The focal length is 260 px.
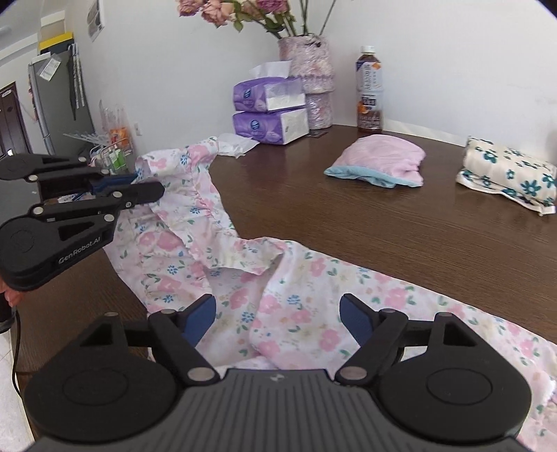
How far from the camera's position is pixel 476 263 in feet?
0.645

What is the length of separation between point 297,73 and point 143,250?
522 millimetres

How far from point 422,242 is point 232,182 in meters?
0.285

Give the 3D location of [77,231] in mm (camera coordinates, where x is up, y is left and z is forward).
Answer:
(2, 106, 107)

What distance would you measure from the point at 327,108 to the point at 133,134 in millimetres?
1455

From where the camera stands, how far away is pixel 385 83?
51.1 centimetres

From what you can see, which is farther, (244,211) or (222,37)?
(222,37)

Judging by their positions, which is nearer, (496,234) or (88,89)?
(496,234)

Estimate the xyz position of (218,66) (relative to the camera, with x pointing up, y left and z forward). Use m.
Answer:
(0.611, 0.218, 0.779)

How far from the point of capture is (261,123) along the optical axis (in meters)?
0.502

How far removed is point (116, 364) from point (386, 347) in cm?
7.5

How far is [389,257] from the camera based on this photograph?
22.3 cm

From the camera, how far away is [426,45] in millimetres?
392

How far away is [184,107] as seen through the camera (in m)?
1.019

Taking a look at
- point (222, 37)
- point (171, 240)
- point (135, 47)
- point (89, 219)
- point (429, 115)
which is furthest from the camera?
point (135, 47)

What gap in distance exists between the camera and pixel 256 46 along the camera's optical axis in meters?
0.647

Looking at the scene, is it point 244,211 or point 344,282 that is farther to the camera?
point 244,211

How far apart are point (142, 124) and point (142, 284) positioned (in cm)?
154.5

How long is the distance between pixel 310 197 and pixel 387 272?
0.153 m

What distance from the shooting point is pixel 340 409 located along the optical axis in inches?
1.70

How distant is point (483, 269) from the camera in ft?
0.617

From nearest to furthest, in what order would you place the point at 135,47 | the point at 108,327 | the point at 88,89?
the point at 108,327
the point at 135,47
the point at 88,89

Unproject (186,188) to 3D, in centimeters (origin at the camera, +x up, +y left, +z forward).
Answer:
(3.5, 7.0, 18.6)
